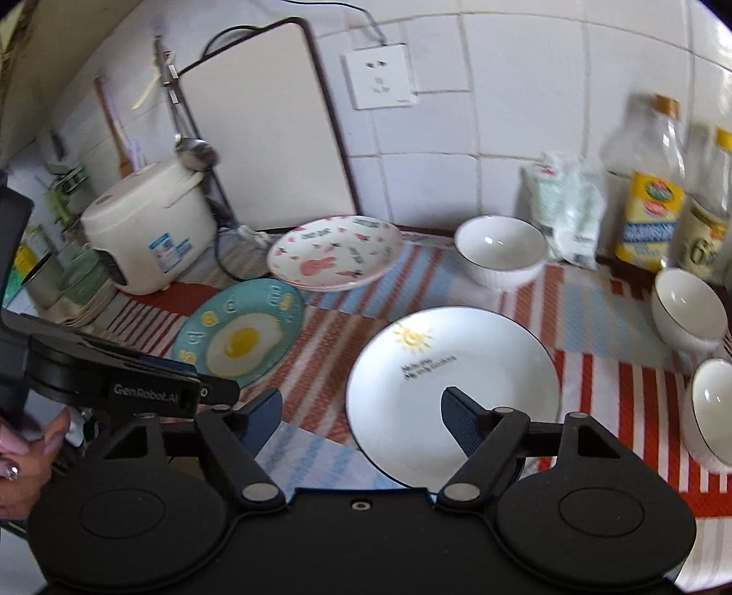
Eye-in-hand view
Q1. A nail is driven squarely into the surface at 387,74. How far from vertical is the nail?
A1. 89°

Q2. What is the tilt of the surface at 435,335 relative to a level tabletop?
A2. 40°

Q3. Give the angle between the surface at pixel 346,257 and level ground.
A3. 7°

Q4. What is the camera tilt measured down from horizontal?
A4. 42°

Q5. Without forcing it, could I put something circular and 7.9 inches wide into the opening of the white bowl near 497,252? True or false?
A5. false

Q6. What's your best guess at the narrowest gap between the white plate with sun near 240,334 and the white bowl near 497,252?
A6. 7.9 inches

